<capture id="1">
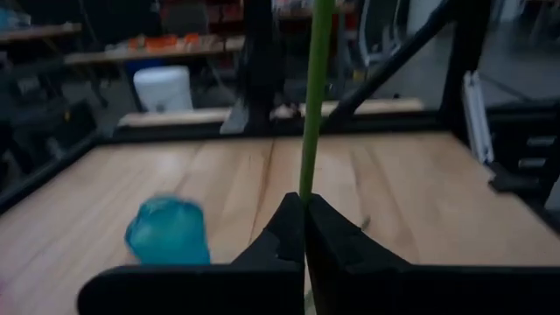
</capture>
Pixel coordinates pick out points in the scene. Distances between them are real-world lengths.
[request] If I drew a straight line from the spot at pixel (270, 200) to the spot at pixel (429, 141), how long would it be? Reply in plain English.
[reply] Straight-line distance, the spot at pixel (270, 200) to the spot at pixel (429, 141): 30.8 centimetres.
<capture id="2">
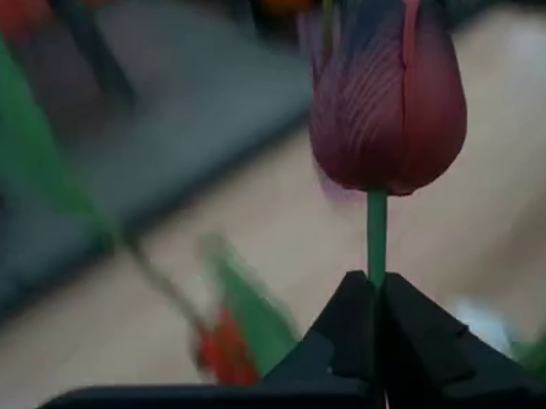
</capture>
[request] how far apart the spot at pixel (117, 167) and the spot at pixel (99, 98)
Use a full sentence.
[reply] The spot at pixel (99, 98) lies at a distance from the spot at pixel (117, 167) of about 88.4 centimetres.
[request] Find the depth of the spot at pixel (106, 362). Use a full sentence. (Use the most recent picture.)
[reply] The spot at pixel (106, 362) lies at roughly 35.6 centimetres from the camera.
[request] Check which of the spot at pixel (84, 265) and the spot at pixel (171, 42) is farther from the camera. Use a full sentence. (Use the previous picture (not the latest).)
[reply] Comparing the spot at pixel (171, 42) and the spot at pixel (84, 265), the more distant object is the spot at pixel (171, 42).
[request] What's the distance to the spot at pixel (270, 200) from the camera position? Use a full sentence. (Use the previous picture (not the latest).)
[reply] From where the picture was taken, the spot at pixel (270, 200) is about 39.8 centimetres away.
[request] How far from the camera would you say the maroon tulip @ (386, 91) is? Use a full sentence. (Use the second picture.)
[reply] The distance from the camera to the maroon tulip @ (386, 91) is 8.6 centimetres.
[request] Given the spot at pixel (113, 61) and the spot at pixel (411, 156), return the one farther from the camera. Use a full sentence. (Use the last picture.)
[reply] When the spot at pixel (113, 61) and the spot at pixel (411, 156) are compared by camera distance, the farther is the spot at pixel (113, 61).
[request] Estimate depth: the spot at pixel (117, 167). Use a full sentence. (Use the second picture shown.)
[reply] The range from the camera to the spot at pixel (117, 167) is 229.1 centimetres.
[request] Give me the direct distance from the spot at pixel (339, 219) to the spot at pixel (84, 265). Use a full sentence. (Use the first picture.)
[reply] The distance of the spot at pixel (339, 219) from the spot at pixel (84, 265) is about 36.1 centimetres.
